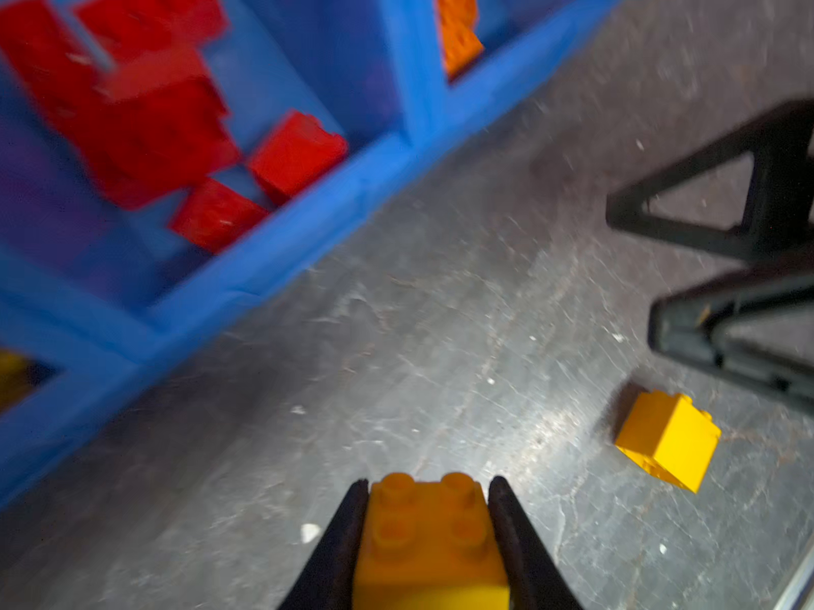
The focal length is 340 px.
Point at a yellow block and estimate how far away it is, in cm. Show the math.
Location: (429, 560)
Endpoints: (361, 541), (495, 541)
Size in pixels = 495 - 361 = 134 px
True size: about 3.0 cm
Distance = focal length * true size / size in pixels = 340 * 3.0 / 134 = 7.6 cm
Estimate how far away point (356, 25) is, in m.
0.136
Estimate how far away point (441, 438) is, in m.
0.202
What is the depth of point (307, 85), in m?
0.212
